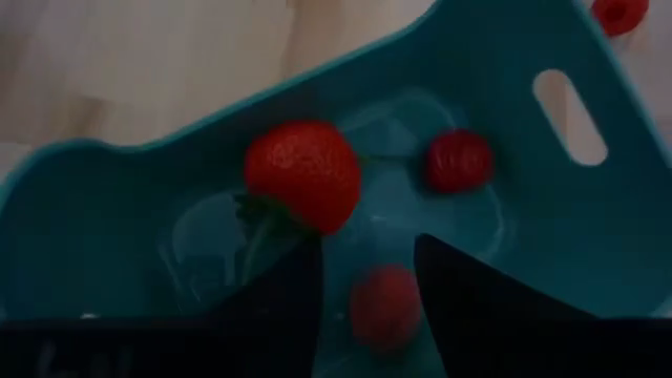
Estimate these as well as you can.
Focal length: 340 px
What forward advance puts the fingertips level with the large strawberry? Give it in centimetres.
0.6
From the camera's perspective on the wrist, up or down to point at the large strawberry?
up
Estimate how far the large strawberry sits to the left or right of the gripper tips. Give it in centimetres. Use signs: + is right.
-2.1
